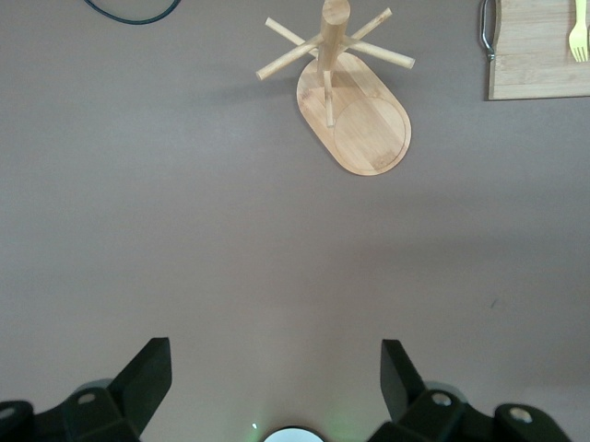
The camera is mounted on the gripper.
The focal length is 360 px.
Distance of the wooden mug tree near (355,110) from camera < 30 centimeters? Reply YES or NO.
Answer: NO
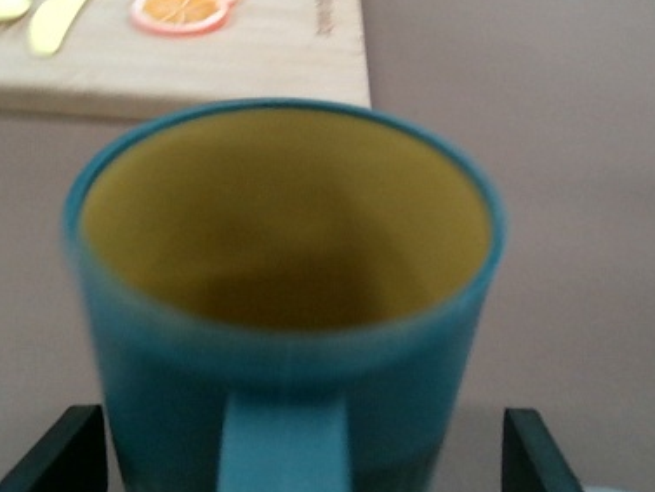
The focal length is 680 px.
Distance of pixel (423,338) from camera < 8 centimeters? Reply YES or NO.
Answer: NO
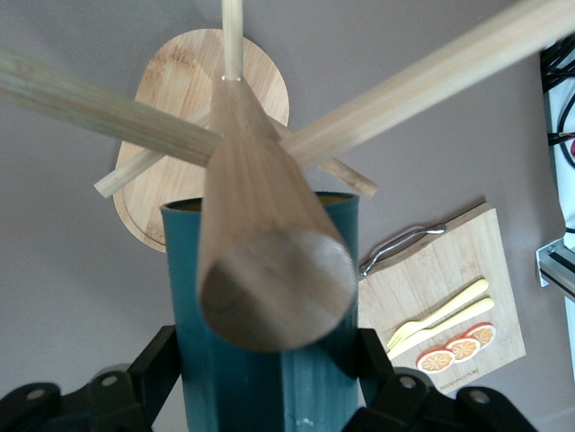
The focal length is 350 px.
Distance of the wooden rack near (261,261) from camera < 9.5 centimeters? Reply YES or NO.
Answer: YES
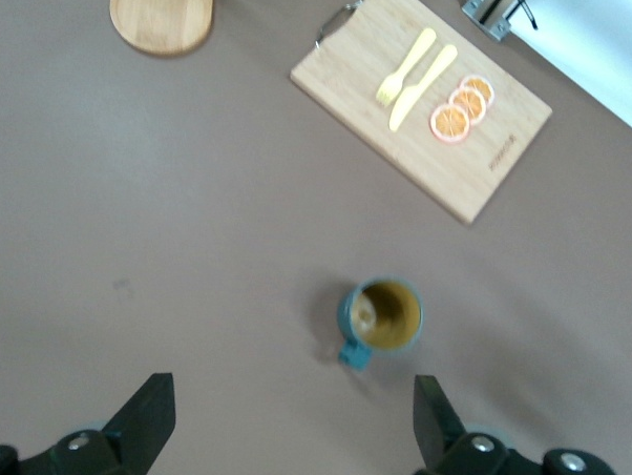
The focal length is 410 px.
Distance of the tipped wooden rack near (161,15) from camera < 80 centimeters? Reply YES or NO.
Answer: YES
